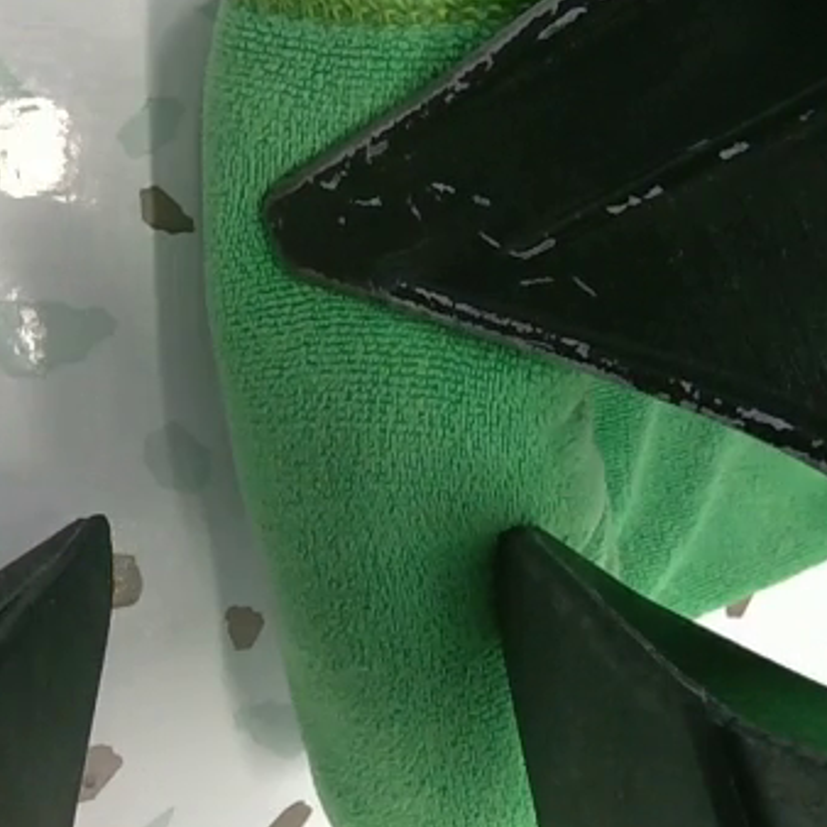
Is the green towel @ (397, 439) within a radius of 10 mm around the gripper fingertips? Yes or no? No.
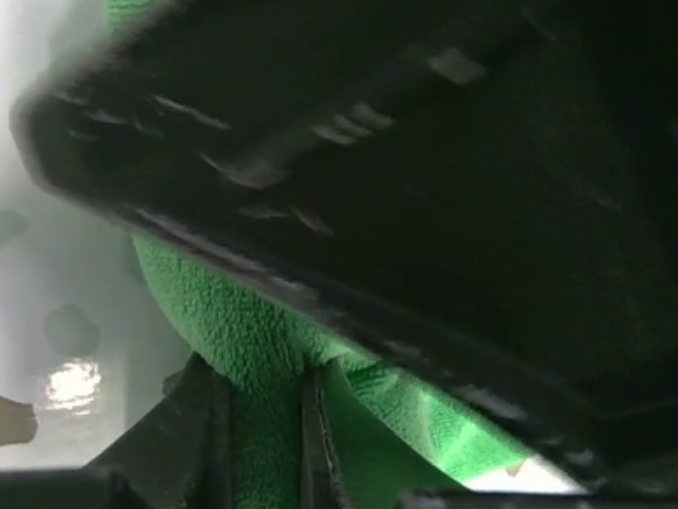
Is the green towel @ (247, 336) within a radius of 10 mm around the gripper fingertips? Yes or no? No.
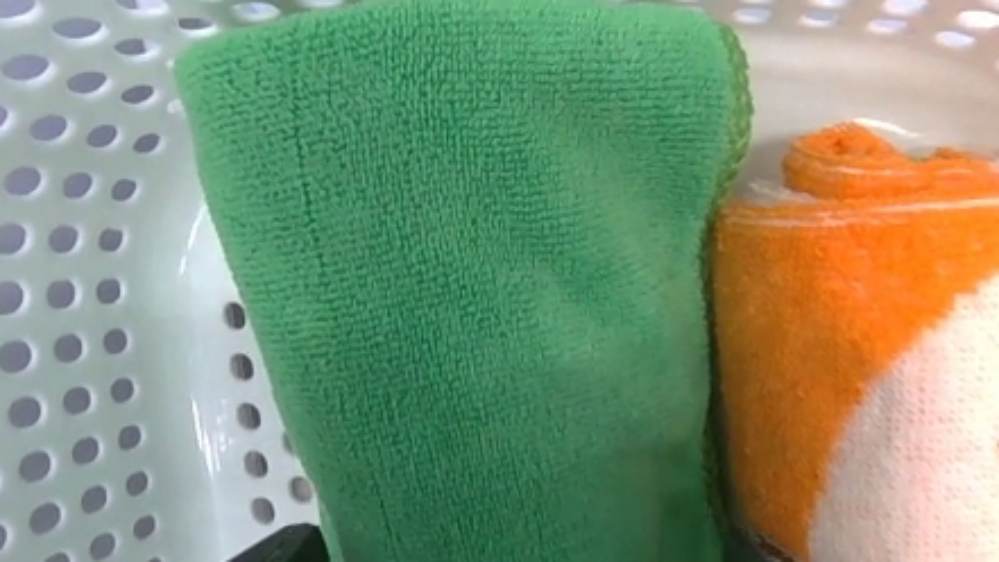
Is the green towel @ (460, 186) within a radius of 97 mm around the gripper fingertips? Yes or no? Yes.
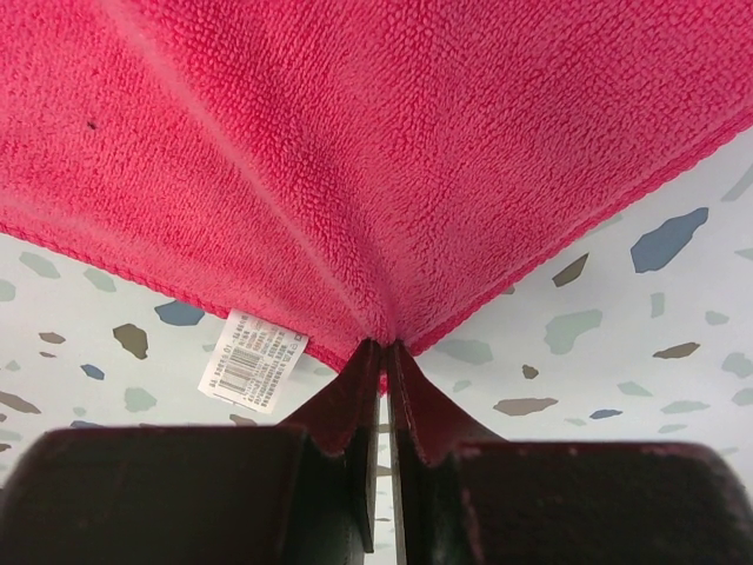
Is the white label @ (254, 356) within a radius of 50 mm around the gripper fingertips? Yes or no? Yes.
